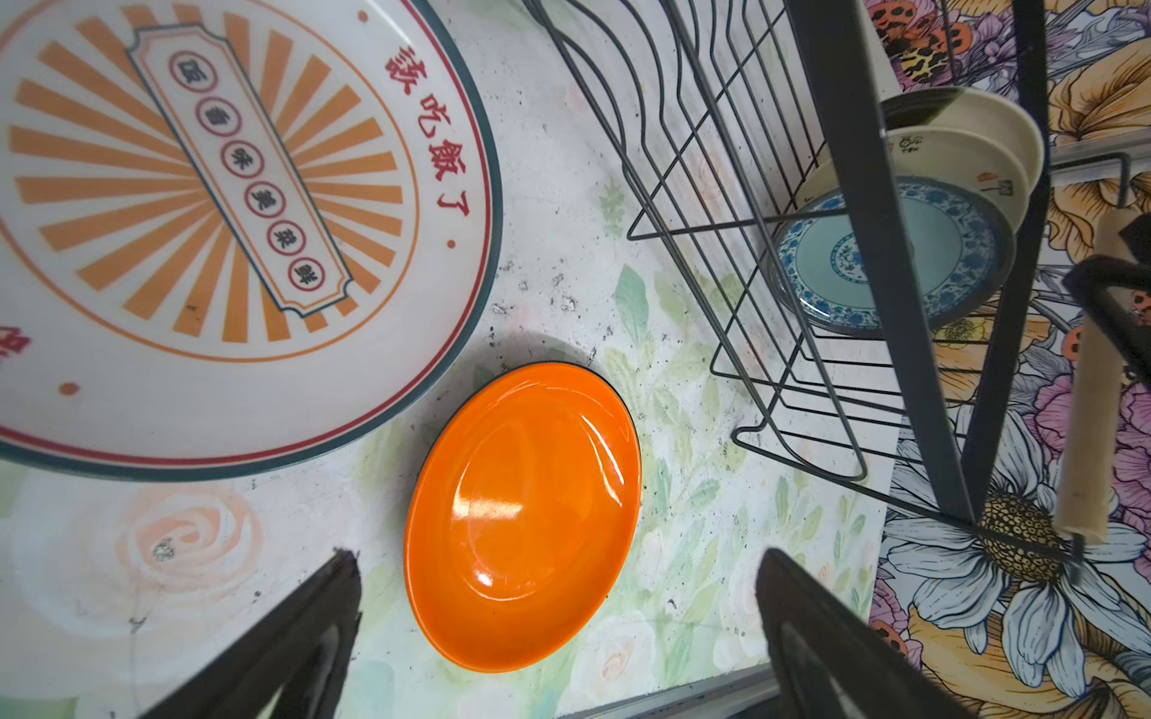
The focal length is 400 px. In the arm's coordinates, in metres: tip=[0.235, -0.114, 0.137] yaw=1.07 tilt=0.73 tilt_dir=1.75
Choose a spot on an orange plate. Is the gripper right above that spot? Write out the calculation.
Orange plate: at (525, 503)
Where the gripper would land: (423, 464)
Offset right in the image ~ 0.062 m
Offset up in the image ~ -0.037 m
Image right, in the arm's axes = (cos(yaw), sin(yaw)) = (cos(1.07), sin(1.07)) = (0.480, 0.877)
Image up, in the arm's axes = (-sin(yaw), cos(yaw)) = (-0.877, 0.480)
Move = offset right * image right + offset up * image up = 0.062 * (0.480, 0.877) + (-0.037) * (-0.877, 0.480) = (0.062, 0.037) m
Goal = tip + move = (0.235, -0.114) + (0.062, 0.037) = (0.297, -0.077) m
Length of the move = sqrt(0.062**2 + 0.037**2) = 0.072 m
Lined up (within 0.02 m)? 0.072 >= 0.02, so no
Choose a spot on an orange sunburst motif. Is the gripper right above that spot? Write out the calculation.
Orange sunburst motif: at (126, 228)
Where the gripper would land: (423, 464)
Offset right in the image ~ -0.088 m
Offset up in the image ~ 0.083 m
Image right, in the arm's axes = (cos(yaw), sin(yaw)) = (cos(1.07), sin(1.07)) = (0.480, 0.877)
Image up, in the arm's axes = (-sin(yaw), cos(yaw)) = (-0.877, 0.480)
Move = offset right * image right + offset up * image up = -0.088 * (0.480, 0.877) + 0.083 * (-0.877, 0.480) = (-0.115, -0.037) m
Goal = tip + move = (0.235, -0.114) + (-0.115, -0.037) = (0.120, -0.151) m
Length of the move = sqrt((-0.115)**2 + (-0.037)**2) = 0.121 m
Lined up (within 0.02 m)? 0.121 >= 0.02, so no
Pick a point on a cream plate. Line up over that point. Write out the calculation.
Cream plate: at (249, 173)
Where the gripper would land: (423, 464)
Offset right in the image ~ -0.058 m
Offset up in the image ~ 0.104 m
Image right, in the arm's axes = (cos(yaw), sin(yaw)) = (cos(1.07), sin(1.07)) = (0.480, 0.877)
Image up, in the arm's axes = (-sin(yaw), cos(yaw)) = (-0.877, 0.480)
Move = offset right * image right + offset up * image up = -0.058 * (0.480, 0.877) + 0.104 * (-0.877, 0.480) = (-0.119, -0.001) m
Goal = tip + move = (0.235, -0.114) + (-0.119, -0.001) = (0.116, -0.115) m
Length of the move = sqrt((-0.119)**2 + (-0.001)**2) = 0.119 m
Lined up before moving (within 0.02 m)? 0.119 >= 0.02, so no
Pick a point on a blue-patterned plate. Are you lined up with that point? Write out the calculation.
Blue-patterned plate: at (961, 233)
Where the gripper would land: (423, 464)
Offset right in the image ~ 0.343 m
Offset up in the image ~ 0.117 m
Image right, in the arm's axes = (cos(yaw), sin(yaw)) = (cos(1.07), sin(1.07)) = (0.480, 0.877)
Image up, in the arm's axes = (-sin(yaw), cos(yaw)) = (-0.877, 0.480)
Move = offset right * image right + offset up * image up = 0.343 * (0.480, 0.877) + 0.117 * (-0.877, 0.480) = (0.062, 0.357) m
Goal = tip + move = (0.235, -0.114) + (0.062, 0.357) = (0.297, 0.243) m
Length of the move = sqrt(0.062**2 + 0.357**2) = 0.362 m
Lined up (within 0.02 m)? 0.362 >= 0.02, so no
